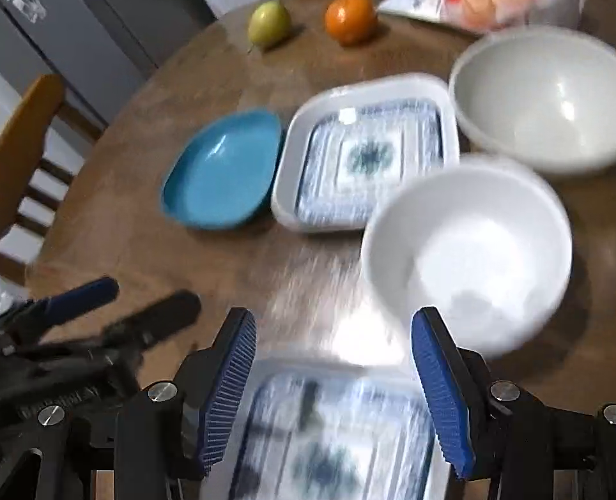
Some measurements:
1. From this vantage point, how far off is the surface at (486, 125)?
24.8 cm.
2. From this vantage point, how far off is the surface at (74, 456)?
6.5 cm.
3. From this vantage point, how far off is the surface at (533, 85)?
25.2 cm.
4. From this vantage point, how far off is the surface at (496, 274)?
22.0 cm.
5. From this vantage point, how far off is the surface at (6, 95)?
135.7 cm.
